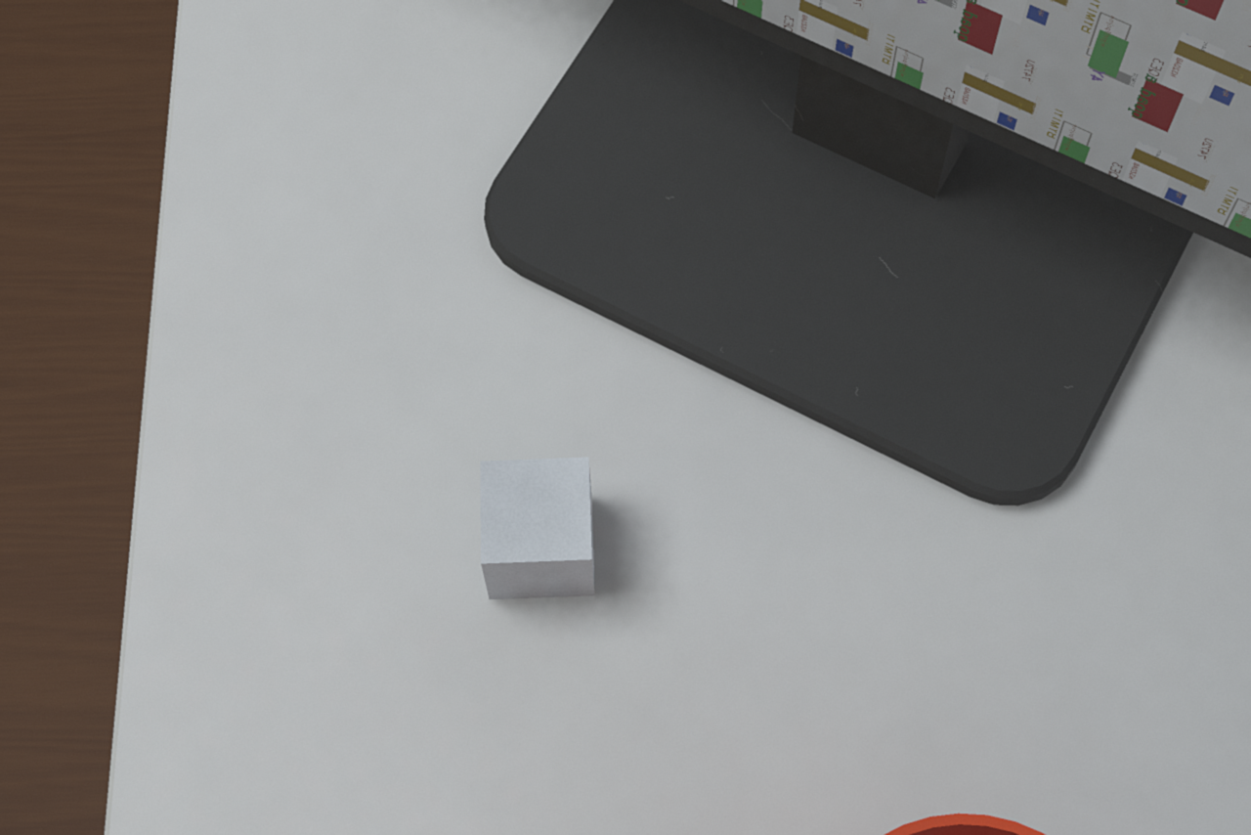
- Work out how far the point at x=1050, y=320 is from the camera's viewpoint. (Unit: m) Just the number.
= 0.686
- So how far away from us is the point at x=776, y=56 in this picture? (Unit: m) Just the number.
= 0.730
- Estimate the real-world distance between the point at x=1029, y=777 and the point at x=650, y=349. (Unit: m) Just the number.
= 0.187
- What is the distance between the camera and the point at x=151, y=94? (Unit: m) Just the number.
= 1.760
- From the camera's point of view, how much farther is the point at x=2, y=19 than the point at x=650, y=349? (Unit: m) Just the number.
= 1.098
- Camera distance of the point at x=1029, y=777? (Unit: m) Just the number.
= 0.634
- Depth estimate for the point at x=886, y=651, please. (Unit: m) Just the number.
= 0.651
